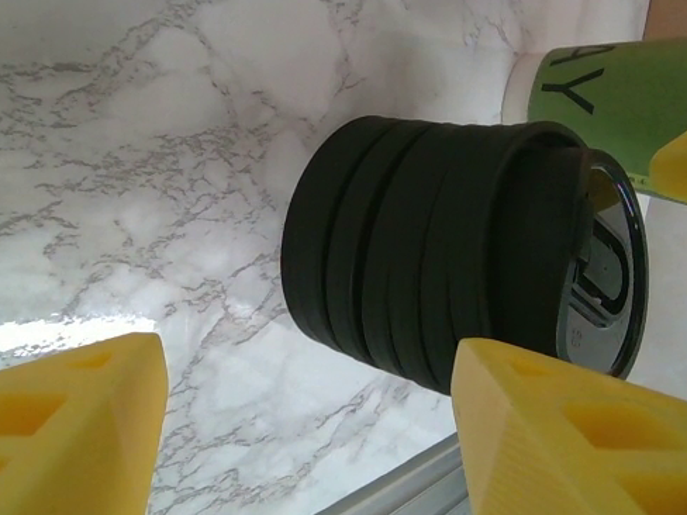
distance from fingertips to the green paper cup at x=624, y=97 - 0.22 m
